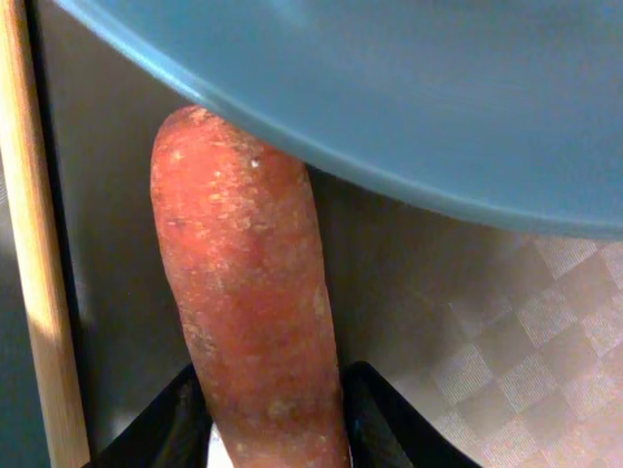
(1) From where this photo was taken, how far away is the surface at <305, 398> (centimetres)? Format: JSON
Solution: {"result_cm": 7.9}
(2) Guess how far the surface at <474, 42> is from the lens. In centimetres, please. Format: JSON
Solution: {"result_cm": 9.0}
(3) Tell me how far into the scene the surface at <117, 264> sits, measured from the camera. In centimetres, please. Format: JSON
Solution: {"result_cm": 8.7}
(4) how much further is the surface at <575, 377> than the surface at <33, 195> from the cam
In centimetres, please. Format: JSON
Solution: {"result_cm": 3.3}
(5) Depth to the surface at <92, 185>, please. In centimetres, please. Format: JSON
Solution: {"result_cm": 8.4}
